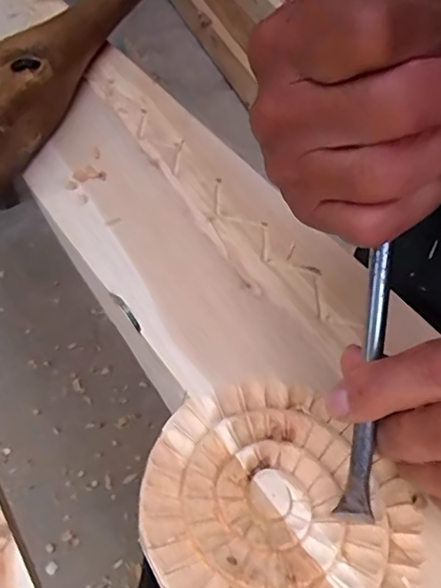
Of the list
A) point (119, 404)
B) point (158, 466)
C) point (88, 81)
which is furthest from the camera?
point (119, 404)

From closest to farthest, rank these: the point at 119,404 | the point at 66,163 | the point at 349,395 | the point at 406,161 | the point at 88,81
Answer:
1. the point at 406,161
2. the point at 349,395
3. the point at 66,163
4. the point at 88,81
5. the point at 119,404

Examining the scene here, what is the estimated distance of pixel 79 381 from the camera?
0.927m

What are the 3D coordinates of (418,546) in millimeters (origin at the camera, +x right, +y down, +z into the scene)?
(82, 104, 227)

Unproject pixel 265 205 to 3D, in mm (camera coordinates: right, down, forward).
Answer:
(28, -55, 344)

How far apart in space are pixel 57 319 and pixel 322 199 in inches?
34.30

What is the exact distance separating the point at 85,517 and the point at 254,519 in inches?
25.46

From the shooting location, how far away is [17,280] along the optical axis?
3.478 feet

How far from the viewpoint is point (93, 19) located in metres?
0.413

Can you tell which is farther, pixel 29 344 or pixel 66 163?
pixel 29 344

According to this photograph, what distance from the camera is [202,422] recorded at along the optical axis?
25.7 cm

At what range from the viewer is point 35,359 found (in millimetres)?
943

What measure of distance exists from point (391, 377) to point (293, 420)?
73 mm

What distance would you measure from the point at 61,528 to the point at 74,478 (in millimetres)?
73

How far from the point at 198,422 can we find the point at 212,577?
0.066 metres

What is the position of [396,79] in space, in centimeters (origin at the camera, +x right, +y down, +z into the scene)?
(5.2, -6.4, 16.6)

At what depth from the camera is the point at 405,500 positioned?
240 mm

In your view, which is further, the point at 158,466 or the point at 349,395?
the point at 158,466

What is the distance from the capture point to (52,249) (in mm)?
1102

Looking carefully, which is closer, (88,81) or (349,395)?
(349,395)

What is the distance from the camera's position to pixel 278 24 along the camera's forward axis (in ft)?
0.622

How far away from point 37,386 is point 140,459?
22.2cm

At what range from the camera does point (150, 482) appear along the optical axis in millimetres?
237
